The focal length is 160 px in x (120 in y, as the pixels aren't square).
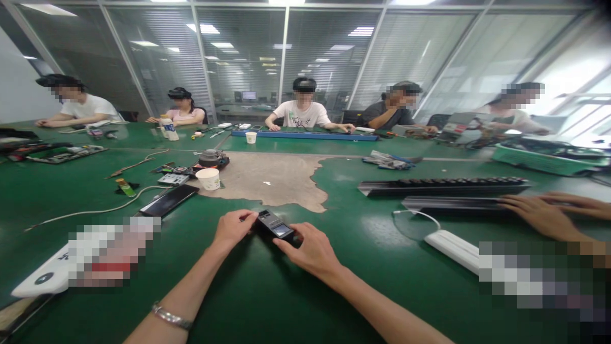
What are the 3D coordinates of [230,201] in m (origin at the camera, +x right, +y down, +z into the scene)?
(-0.238, 0.127, 0.463)

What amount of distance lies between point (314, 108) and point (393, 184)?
1.395 m

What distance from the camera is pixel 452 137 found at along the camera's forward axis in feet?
5.356

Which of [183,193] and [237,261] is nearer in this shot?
[237,261]

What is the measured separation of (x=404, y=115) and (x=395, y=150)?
0.885 m

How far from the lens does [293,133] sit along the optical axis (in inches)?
48.39

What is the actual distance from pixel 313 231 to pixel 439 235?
341 mm

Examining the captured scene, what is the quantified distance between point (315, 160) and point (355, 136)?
2.077ft

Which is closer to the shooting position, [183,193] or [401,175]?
[183,193]

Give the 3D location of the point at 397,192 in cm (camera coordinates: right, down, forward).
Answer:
(30.9, 9.2, 64.9)

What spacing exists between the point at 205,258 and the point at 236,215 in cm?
11.6

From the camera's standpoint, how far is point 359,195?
2.061 ft

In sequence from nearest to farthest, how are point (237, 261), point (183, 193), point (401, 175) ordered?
point (237, 261), point (183, 193), point (401, 175)

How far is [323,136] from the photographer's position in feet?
4.176

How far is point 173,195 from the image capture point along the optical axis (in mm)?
436

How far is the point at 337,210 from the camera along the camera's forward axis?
52.6 centimetres

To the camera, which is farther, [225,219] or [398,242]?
[398,242]

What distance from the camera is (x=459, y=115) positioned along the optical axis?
5.151 ft

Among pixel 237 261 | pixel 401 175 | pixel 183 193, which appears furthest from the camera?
pixel 401 175

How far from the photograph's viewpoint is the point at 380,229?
0.499 meters

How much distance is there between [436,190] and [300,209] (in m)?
0.506

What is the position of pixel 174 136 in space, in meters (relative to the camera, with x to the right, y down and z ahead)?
(-0.915, -0.328, 0.917)

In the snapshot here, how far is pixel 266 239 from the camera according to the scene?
1.271 ft
